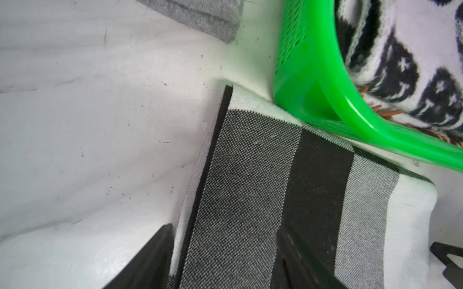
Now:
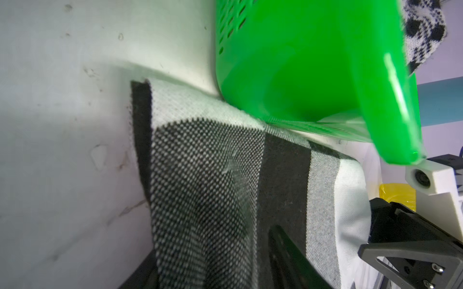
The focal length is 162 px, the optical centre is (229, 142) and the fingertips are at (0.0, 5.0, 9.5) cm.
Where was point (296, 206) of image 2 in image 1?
[330, 197]
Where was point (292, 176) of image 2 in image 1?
[328, 169]
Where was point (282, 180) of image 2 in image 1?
[317, 169]
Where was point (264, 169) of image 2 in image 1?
[298, 155]
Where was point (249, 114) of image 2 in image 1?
[292, 114]
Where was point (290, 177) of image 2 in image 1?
[326, 170]
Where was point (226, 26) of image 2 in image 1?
[281, 57]
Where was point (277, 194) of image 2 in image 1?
[310, 179]
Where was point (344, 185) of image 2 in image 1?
[405, 203]
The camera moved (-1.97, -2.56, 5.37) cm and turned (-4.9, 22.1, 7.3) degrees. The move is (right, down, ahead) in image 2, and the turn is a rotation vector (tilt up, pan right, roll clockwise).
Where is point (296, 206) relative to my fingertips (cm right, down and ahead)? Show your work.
In image 1: (330, 197)
Lens distortion: small
Without the rotation = (330, 197) rotated by (4.9, -22.1, -7.3) degrees = (260, 168)
Parallax in y = 168 - 206 = -38 px
Pixels from centre = 168 - 142 = 26 px
Depth = (focal length * move down - pixels from centre * move ahead) / parallax = (162 * (-2.56) - 26 * 5.37) / (-38) = (-414.72 - 139.62) / (-38) = -554.34 / (-38) = 14.6 cm
Right of the camera ≈ 6.1 cm
Down from the camera ≈ 5.4 cm
From the fingertips = (right, down, depth) - fingertips = (6.1, 5.4, 14.6) - (0.0, 5.0, 9.5) = (6.1, 0.4, 5.1) cm
Between the fingers? no
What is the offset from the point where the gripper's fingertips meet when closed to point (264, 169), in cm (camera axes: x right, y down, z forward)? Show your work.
In image 1: (298, 155)
Lens distortion: small
Without the rotation = (298, 155) rotated by (4.9, -22.1, -7.3) degrees = (232, 136)
Parallax in y = 136 - 169 = -33 px
Pixels from centre = 136 - 142 = -6 px
Depth = (focal length * move down - pixels from centre * move ahead) / parallax = (162 * (-2.56) - (-6) * 5.37) / (-33) = (-414.72 - (-32.22)) / (-33) = -382.5 / (-33) = 11.6 cm
Right of the camera = (x - centre x) * depth / focal length = (264 - 229) * 11.6 / 162 = 2.5 cm
Down from the camera = (y - centre y) * depth / focal length = (169 - 142) * 11.6 / 162 = 1.9 cm
From the fingertips = (right, down, depth) - fingertips = (2.5, 1.9, 11.6) - (0.0, 5.0, 9.5) = (2.5, -3.1, 2.1) cm
Between the fingers? no
